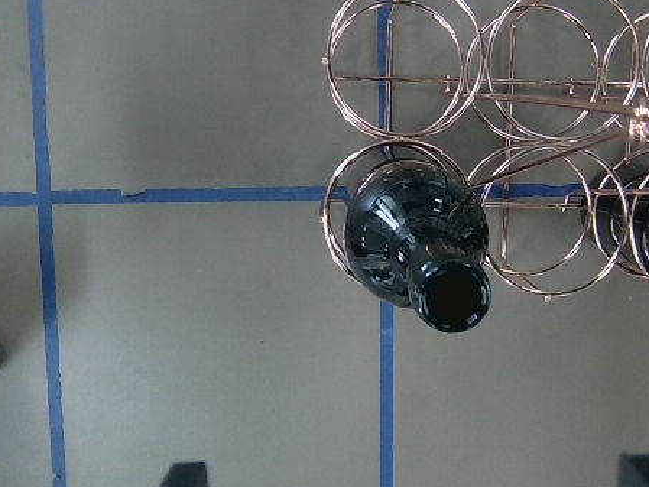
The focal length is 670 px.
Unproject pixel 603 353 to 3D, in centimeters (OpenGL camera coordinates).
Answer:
(20.8, -8.2, -49.4)

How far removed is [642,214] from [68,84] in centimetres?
38.4

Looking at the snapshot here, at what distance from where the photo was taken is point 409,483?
0.511 m

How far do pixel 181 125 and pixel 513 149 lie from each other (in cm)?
23.7

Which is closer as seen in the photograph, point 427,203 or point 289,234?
point 427,203

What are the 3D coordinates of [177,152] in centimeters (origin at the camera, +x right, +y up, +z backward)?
(-10.4, 6.5, -48.1)

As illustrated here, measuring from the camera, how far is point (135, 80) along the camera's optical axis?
475mm

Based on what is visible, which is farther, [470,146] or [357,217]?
[470,146]

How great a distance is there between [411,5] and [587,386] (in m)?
0.307

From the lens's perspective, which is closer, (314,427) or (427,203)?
(427,203)

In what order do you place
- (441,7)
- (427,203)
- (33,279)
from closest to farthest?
1. (427,203)
2. (441,7)
3. (33,279)

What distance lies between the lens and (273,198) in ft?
1.589

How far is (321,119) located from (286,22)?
71mm

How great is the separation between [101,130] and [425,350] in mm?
281

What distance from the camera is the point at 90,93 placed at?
0.477 meters

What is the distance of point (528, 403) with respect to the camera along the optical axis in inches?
19.71

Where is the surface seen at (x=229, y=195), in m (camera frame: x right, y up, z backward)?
(-0.068, 0.034, -0.485)

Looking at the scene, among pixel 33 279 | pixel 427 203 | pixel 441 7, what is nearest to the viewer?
pixel 427 203

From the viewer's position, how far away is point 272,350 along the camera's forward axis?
0.499 meters

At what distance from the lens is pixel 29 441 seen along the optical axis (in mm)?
512

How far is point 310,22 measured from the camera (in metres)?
0.467

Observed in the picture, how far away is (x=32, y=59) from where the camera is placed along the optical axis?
475mm

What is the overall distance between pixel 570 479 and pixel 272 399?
0.769 feet
